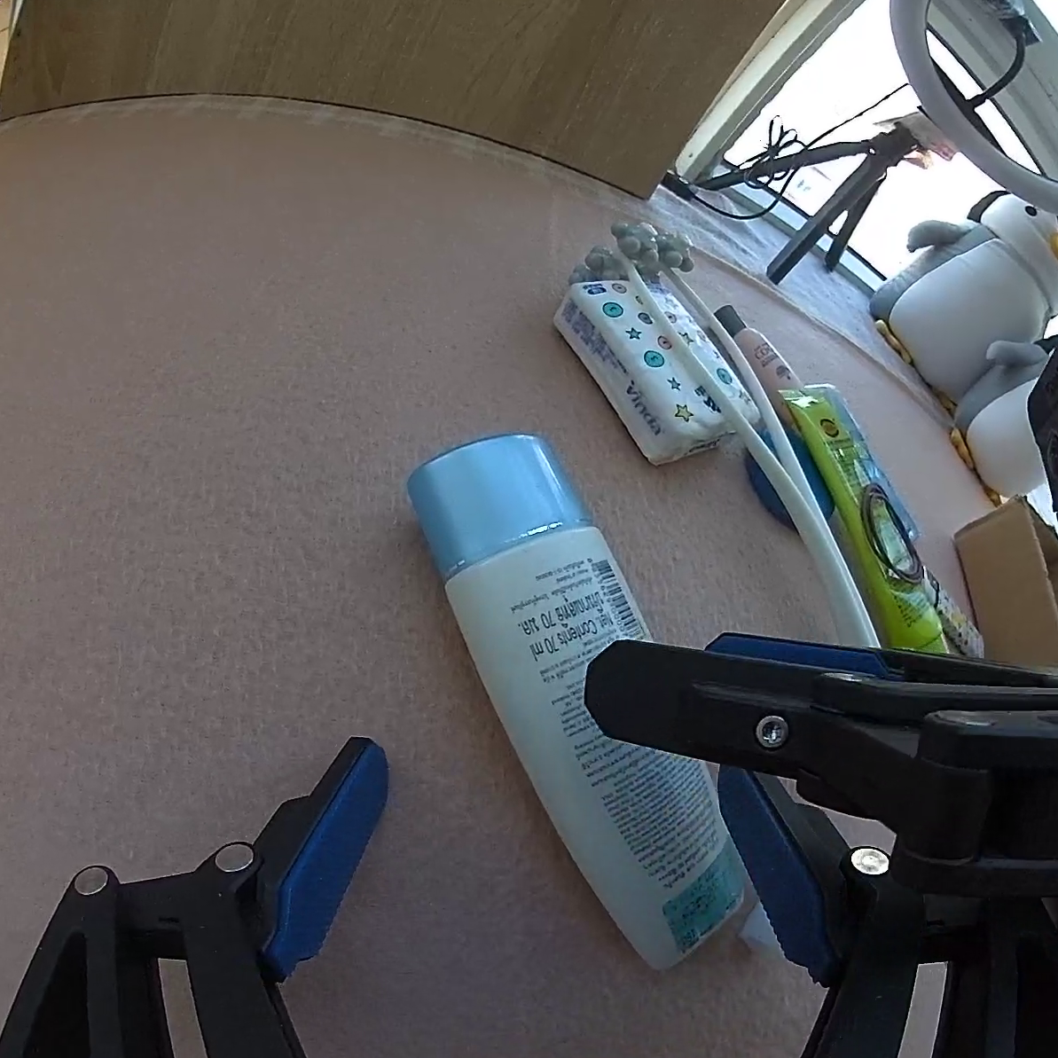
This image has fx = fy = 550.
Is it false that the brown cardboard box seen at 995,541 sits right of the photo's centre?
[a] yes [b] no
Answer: [b] no
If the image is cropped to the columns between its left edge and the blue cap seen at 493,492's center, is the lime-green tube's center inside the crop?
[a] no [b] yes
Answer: [a] no
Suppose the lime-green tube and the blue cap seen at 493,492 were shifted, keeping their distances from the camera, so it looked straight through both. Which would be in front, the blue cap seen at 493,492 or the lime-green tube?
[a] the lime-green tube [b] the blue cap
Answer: [b] the blue cap
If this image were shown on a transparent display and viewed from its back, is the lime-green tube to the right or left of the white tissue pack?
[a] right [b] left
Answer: [b] left
